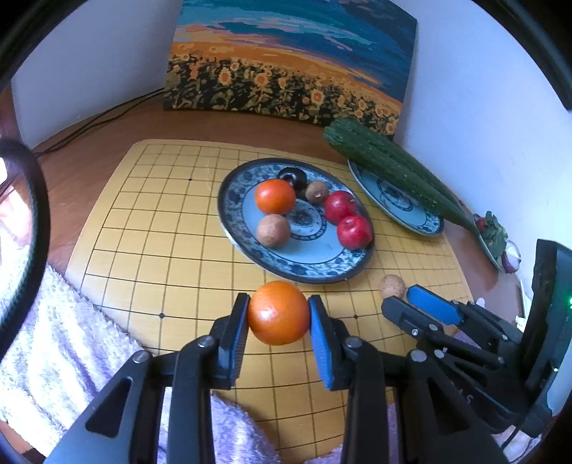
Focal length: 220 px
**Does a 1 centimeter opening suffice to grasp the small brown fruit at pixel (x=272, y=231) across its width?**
no

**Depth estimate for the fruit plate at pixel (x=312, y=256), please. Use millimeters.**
roughly 178 millimeters

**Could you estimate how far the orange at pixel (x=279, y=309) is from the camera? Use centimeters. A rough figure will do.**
roughly 10 centimeters

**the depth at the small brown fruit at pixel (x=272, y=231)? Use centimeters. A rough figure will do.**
roughly 16 centimeters

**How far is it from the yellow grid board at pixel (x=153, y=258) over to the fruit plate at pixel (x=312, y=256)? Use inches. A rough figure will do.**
roughly 5 inches

